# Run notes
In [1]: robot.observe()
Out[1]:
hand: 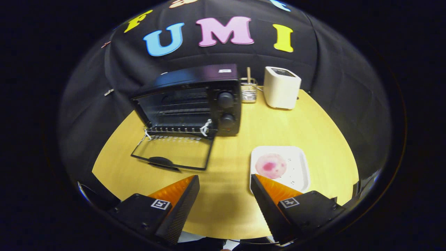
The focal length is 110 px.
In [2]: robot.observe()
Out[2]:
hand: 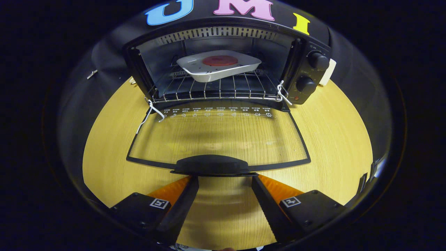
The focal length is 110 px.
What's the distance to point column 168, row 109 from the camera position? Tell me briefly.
Estimated at 22.2 centimeters.
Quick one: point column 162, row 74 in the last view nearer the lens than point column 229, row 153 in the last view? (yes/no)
No.
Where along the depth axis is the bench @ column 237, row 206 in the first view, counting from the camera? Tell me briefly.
Around 19.5 centimeters.
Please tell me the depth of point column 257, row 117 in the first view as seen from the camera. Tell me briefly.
41.9 centimeters.
